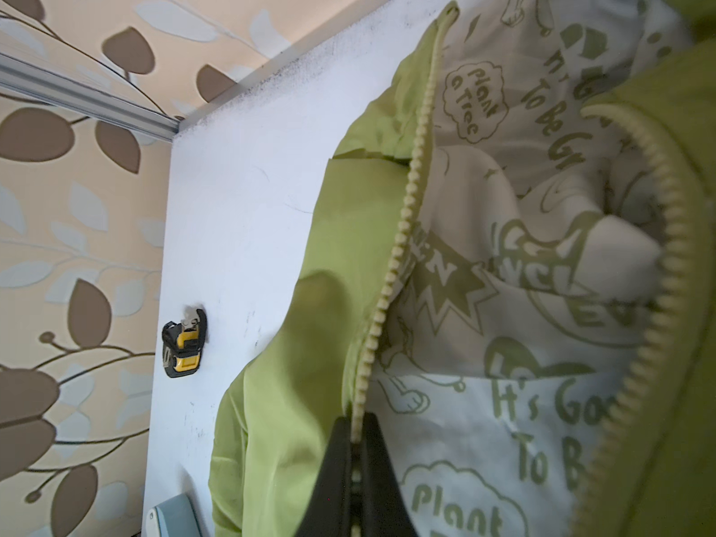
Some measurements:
what's the gap in depth from the point at (1,282) to the point at (104,354)
a. 4.7 centimetres
b. 9.6 centimetres
Answer: b.
What distance separates the point at (112,229) from the point at (333,119)?
a. 104.9 centimetres
b. 72.6 centimetres
c. 34.8 centimetres
d. 50.3 centimetres
Answer: d.
What distance separates the point at (279,19) from the camera?
a. 51.4 centimetres
b. 152.4 centimetres
c. 88.5 centimetres
d. 29.8 centimetres
Answer: d.
Could you estimate how far the point at (333,119) is from the camera?
a. 51.8 centimetres
b. 25.9 centimetres
Answer: b.
Which one is farther, camera-wise: the point at (165,281) or the point at (520,29)?
a. the point at (165,281)
b. the point at (520,29)
Answer: a.
Guess how far the point at (112,229) is from the lens.
a. 81.0 centimetres
b. 53.2 centimetres
Answer: b.
